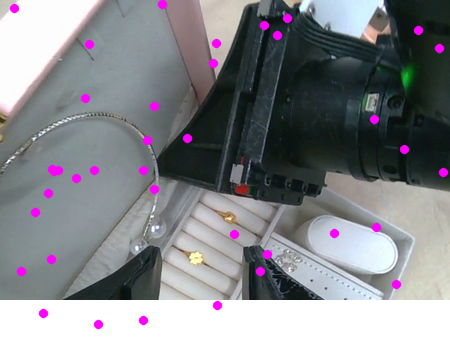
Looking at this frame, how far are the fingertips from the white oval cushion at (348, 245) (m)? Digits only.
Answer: 0.151
